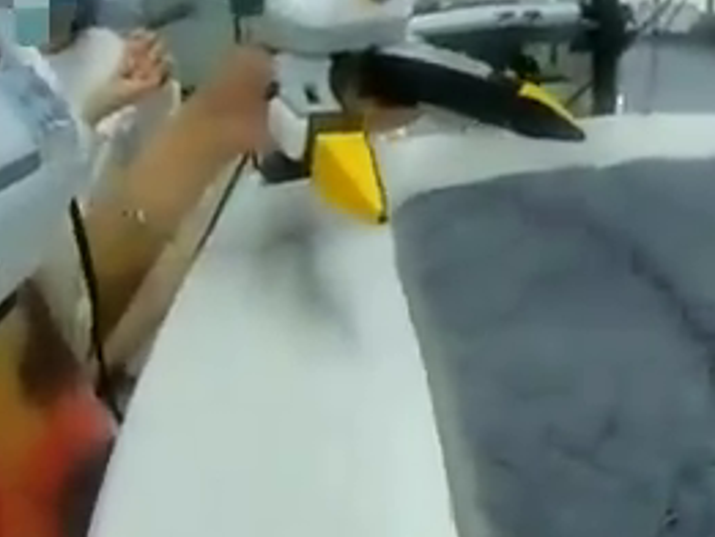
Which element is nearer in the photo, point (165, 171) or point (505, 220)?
point (505, 220)

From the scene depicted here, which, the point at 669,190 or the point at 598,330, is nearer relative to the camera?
the point at 598,330

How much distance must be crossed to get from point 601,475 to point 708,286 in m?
0.131

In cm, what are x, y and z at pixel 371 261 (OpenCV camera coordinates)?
(0.7, -0.4, 32.4)

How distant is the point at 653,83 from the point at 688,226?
241.9 centimetres

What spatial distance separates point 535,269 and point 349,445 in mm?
133

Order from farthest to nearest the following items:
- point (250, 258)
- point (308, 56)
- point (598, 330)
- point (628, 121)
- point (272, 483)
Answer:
point (628, 121), point (250, 258), point (308, 56), point (598, 330), point (272, 483)

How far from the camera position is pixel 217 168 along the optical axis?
391 mm

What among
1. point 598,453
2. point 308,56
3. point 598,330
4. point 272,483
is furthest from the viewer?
point 308,56

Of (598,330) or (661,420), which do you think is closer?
(661,420)

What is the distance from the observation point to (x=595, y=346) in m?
0.201

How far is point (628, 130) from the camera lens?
0.542 m

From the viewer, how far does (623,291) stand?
0.233 metres

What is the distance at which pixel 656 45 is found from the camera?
86.63 inches

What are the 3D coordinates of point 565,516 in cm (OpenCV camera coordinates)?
(5.3, 6.5, 13.5)

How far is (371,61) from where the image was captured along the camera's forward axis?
1.066 ft

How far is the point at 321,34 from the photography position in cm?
30.2

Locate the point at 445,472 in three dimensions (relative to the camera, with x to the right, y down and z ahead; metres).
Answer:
(0.025, 0.060, 0.164)

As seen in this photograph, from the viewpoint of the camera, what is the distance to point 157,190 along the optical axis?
389 mm

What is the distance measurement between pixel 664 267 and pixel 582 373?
98 millimetres

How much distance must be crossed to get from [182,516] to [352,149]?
0.156 metres

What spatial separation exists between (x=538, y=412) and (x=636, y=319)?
7.0cm

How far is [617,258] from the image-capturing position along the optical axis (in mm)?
263
